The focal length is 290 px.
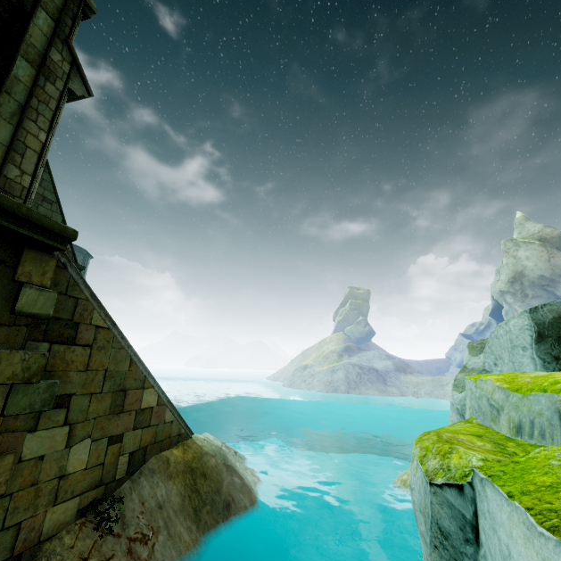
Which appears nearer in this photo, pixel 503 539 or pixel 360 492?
pixel 503 539

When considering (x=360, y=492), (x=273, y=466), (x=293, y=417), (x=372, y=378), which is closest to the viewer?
(x=360, y=492)

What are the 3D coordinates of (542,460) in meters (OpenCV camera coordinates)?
(2.11, 1.45, 2.29)

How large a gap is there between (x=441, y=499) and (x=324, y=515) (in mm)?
6573

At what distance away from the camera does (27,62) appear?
5978 mm

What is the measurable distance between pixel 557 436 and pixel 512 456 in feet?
3.74

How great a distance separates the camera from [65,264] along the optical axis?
443 centimetres

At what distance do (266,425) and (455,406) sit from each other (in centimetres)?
3323

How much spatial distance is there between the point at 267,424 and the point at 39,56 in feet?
123

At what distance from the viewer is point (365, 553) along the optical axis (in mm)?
6308

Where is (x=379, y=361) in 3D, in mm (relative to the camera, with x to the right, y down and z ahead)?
(17304, 14153, 49711)

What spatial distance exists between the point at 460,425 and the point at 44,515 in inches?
263

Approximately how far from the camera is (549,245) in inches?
1875

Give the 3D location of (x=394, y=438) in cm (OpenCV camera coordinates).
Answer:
(1235, 1705, 3079)

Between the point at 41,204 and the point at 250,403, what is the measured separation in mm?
51259

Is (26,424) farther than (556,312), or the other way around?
(556,312)

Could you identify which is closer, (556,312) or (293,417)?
(556,312)

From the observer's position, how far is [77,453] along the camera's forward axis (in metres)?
4.51

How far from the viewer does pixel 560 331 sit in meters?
6.05

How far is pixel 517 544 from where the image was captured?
6.35 feet

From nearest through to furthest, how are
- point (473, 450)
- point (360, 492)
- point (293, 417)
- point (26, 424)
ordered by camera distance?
point (473, 450) → point (26, 424) → point (360, 492) → point (293, 417)

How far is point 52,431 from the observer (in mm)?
4158

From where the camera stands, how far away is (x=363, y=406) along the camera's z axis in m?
36.8
